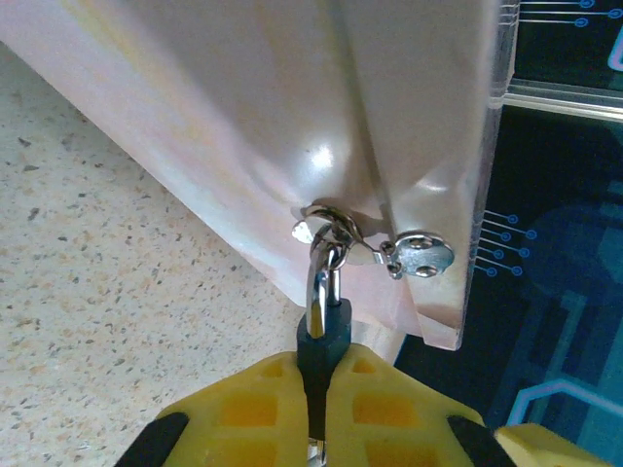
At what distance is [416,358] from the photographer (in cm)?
72.4

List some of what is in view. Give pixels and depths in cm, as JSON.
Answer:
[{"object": "speckled tabletop", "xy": [97, 321], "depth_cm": 14.7}, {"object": "pink tin", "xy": [243, 117], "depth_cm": 6.6}]

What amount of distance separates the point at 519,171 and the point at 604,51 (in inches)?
9.05

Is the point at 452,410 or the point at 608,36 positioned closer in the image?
the point at 452,410

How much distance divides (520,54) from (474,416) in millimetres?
813

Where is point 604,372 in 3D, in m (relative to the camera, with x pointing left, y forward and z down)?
(-0.474, 0.607, 0.225)

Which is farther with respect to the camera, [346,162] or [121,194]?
[121,194]

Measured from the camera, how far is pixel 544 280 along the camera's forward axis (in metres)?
0.68

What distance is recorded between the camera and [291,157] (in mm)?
71

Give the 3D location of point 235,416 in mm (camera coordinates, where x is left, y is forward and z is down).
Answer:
(14, 68, 33)

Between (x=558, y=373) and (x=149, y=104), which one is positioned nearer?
(x=149, y=104)

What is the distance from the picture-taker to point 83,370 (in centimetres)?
14.8

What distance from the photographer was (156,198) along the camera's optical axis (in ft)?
0.50

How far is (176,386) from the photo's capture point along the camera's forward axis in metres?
0.20

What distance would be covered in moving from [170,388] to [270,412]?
15.2cm

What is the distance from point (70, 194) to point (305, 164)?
93 millimetres

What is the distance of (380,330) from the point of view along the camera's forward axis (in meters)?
0.52

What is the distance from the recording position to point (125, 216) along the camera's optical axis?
0.467ft
